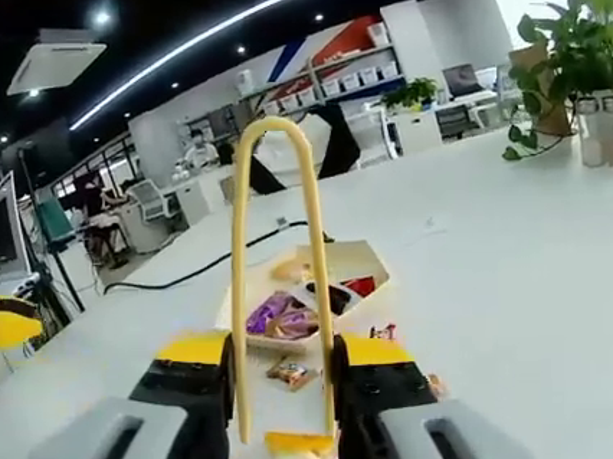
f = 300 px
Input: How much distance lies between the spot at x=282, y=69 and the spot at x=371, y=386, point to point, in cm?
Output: 539.4 cm
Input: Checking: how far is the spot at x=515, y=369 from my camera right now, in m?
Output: 0.170 m
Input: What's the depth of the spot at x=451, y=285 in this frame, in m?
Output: 0.297 m
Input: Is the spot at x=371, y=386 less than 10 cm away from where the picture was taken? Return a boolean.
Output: true
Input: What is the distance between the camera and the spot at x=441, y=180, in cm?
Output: 61.5 cm
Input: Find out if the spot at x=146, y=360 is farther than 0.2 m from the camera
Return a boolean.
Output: true
